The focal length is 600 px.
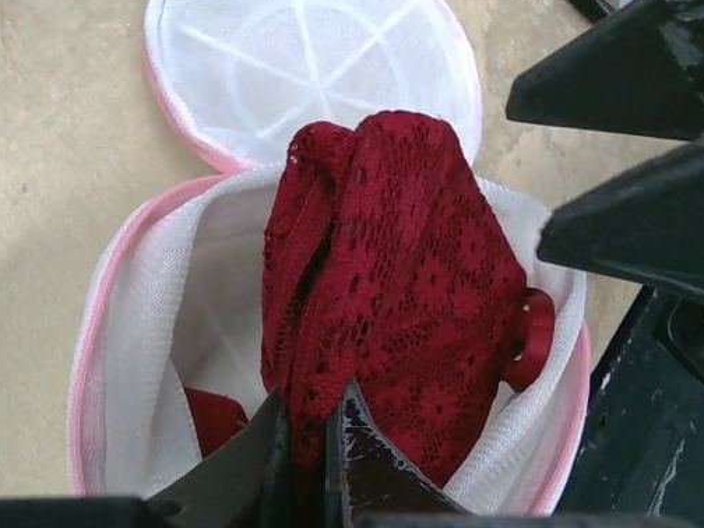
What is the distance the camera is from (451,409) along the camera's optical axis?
6.48 inches

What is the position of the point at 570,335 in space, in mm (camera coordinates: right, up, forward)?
(70, -23, 192)

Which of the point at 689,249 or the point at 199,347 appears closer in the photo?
the point at 689,249

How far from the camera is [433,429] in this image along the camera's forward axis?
16.0 centimetres

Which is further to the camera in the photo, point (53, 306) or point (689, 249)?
point (53, 306)

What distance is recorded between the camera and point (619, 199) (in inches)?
4.92

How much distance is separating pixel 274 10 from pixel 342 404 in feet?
0.754

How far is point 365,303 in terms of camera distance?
11.7 centimetres

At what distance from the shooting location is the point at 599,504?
30.7 cm

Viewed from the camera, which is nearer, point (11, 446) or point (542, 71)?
point (542, 71)

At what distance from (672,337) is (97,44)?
333mm

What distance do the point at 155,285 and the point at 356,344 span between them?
0.221 ft

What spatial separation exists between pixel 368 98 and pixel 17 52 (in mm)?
153

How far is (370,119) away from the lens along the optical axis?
0.422 feet

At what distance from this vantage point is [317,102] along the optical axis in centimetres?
28.8

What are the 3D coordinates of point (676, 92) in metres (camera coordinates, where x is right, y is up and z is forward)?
(0.099, 0.052, 0.183)

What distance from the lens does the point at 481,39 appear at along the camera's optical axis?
0.342 metres

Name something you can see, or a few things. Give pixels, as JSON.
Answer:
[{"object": "unzipped white mesh laundry bag", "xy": [116, 313]}]
